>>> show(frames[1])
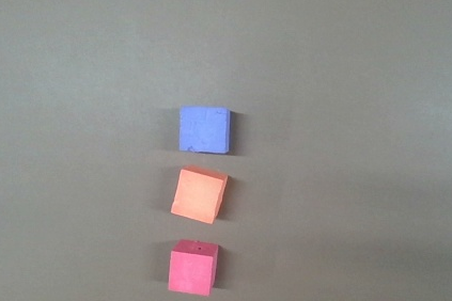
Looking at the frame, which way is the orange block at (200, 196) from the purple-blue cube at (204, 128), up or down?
Down.
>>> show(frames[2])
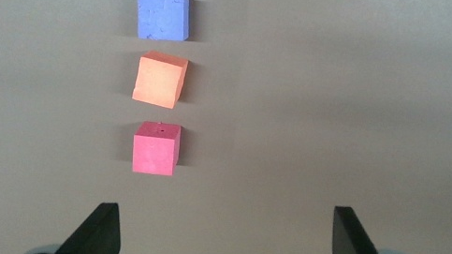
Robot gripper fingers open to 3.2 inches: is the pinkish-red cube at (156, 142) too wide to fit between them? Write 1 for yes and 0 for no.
0
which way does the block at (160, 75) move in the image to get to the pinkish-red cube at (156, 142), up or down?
Down.
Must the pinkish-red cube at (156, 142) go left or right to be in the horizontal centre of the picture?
Right.
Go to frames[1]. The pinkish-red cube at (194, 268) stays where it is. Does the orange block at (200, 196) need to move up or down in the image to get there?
Down.
